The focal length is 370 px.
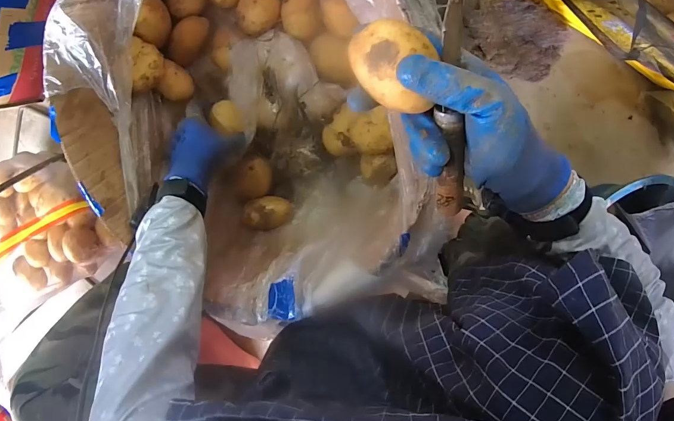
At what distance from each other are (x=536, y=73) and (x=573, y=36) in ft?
0.326

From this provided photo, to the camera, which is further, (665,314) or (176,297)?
(176,297)

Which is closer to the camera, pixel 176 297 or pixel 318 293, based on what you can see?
pixel 176 297

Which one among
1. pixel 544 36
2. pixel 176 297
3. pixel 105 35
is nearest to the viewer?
pixel 176 297

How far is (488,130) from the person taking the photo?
21.3 cm

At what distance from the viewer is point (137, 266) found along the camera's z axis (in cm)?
31.8

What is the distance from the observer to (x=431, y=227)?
15.60 inches

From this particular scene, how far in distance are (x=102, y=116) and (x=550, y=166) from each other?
0.489 metres

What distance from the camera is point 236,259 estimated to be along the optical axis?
483 millimetres

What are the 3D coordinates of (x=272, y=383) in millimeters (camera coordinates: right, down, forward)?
(-73, 194, 376)

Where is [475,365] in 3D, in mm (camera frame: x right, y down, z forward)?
(86, 98, 205)

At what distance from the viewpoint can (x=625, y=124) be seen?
52.2 cm

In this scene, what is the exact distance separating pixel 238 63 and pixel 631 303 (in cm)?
54.1

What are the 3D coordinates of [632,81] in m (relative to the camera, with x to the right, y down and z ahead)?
(0.527, -0.230, 0.468)

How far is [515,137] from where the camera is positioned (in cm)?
21.1

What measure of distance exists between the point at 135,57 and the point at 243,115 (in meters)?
0.181

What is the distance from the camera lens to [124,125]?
41.3 centimetres

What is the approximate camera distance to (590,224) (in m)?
0.237

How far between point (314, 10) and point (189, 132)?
24.0 centimetres

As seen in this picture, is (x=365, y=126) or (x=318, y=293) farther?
(x=365, y=126)

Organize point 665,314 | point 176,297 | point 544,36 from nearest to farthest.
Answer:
1. point 665,314
2. point 176,297
3. point 544,36

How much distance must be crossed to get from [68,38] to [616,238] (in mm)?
575

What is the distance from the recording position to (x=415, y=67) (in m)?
0.203
